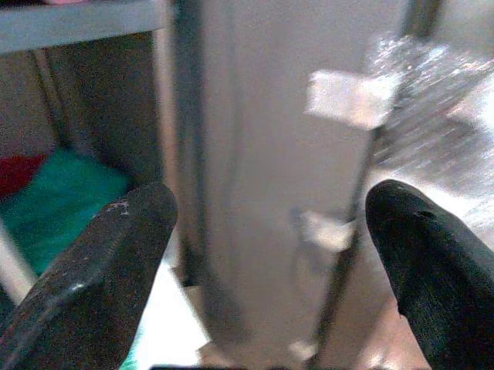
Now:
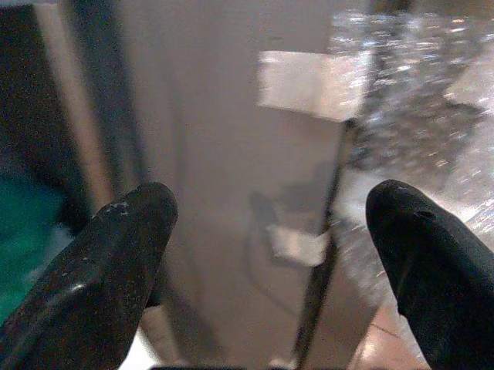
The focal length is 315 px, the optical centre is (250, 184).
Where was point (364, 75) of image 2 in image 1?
[390, 94]
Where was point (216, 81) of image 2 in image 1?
[272, 91]
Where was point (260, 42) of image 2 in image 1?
[311, 64]
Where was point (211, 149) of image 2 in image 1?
[262, 146]
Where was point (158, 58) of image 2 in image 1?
[227, 71]
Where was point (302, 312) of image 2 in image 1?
[325, 296]
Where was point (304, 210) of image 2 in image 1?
[335, 201]
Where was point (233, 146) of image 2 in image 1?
[280, 144]
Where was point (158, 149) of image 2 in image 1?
[217, 143]
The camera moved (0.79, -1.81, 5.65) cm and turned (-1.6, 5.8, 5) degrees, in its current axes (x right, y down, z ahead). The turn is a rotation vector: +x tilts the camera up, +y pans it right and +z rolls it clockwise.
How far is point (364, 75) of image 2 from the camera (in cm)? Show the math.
Match in image 1: (390, 94)
Lens distortion: small
With the camera's turn undone = (390, 94) rotated by (1.6, -5.8, -5) degrees = (346, 78)
Parallax in x = 346 - 364 = -18 px
Pixels from centre = 346 - 250 = 96 px
Depth = (focal length * move right - pixels from centre * move ahead) / parallax = (315 * 0.79 - 96 * 5.65) / (-18) = (248.85 - 542.4) / (-18) = -293.55 / (-18) = 16.3 cm
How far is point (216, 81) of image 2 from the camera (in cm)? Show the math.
Match in image 1: (272, 91)
Lens distortion: small
With the camera's turn undone = (272, 91) rotated by (1.6, -5.8, -5) degrees = (232, 81)
Parallax in x = 232 - 216 = 16 px
Pixels from centre = 232 - 250 = -18 px
Depth = (focal length * move right - pixels from centre * move ahead) / parallax = (315 * 0.79 - (-18) * 5.65) / 16 = (248.85 - (-101.7)) / 16 = 350.55 / 16 = 21.9 cm
